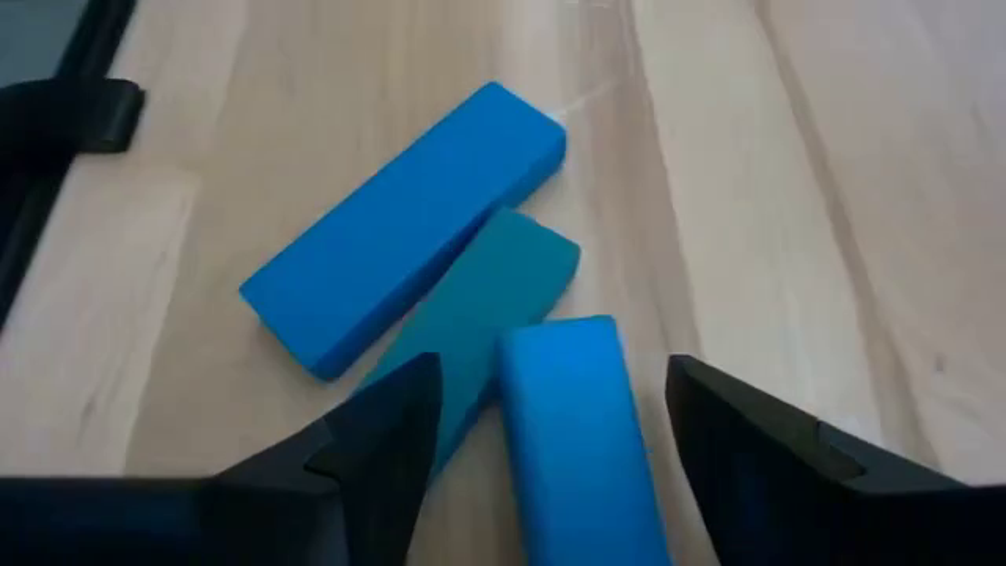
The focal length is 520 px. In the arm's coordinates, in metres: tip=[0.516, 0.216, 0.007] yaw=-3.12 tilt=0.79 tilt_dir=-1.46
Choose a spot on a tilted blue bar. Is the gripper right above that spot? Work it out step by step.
Tilted blue bar: at (566, 378)
Where the gripper would land: (558, 372)
Error right in the picture ≈ 0.001 m
Error up in the picture ≈ -0.005 m
Picture right, in the arm's axes = (cos(yaw), sin(yaw)) = (cos(-3.12), sin(-3.12)) = (-1.000, -0.022)
Picture up, in the arm's axes = (-sin(yaw), cos(yaw)) = (0.022, -1.000)
Move = error right × picture right + error up × picture up = 0.001 × (-1.000, -0.022) + (-0.005) × (0.022, -1.000) = (-0.001, 0.005) m
Target = tip + move = (0.516, 0.216) + (-0.001, 0.005) = (0.515, 0.221) m
Length of the move = √((-0.001)² + 0.005²) = 0.005 m
Lined up (within 0.02 m)? 0.005 < 0.02, so yes
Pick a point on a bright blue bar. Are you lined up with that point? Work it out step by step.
Bright blue bar: at (401, 228)
Where the gripper would land: (558, 372)
Error right in the picture ≈ -0.034 m
Error up in the picture ≈ 0.031 m
Picture right, in the arm's axes = (cos(yaw), sin(yaw)) = (cos(-3.12), sin(-3.12)) = (-1.000, -0.022)
Picture up, in the arm's axes = (-sin(yaw), cos(yaw)) = (0.022, -1.000)
Move = error right × picture right + error up × picture up = -0.034 × (-1.000, -0.022) + 0.031 × (0.022, -1.000) = (0.035, -0.030) m
Target = tip + move = (0.516, 0.216) + (0.035, -0.030) = (0.551, 0.186) m
Length of the move = √(0.035² + (-0.030)²) = 0.046 m
Lined up (within 0.02 m)? 0.046 ≥ 0.02, so no
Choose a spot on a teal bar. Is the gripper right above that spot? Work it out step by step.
Teal bar: at (473, 321)
Where the gripper would land: (558, 372)
Error right in the picture ≈ -0.017 m
Error up in the picture ≈ 0.008 m
Picture right, in the arm's axes = (cos(yaw), sin(yaw)) = (cos(-3.12), sin(-3.12)) = (-1.000, -0.022)
Picture up, in the arm's axes = (-sin(yaw), cos(yaw)) = (0.022, -1.000)
Move = error right × picture right + error up × picture up = -0.017 × (-1.000, -0.022) + 0.008 × (0.022, -1.000) = (0.017, -0.008) m
Target = tip + move = (0.516, 0.216) + (0.017, -0.008) = (0.533, 0.208) m
Length of the move = √(0.017² + (-0.008)²) = 0.019 m
Lined up (within 0.02 m)? 0.019 < 0.02, so yes
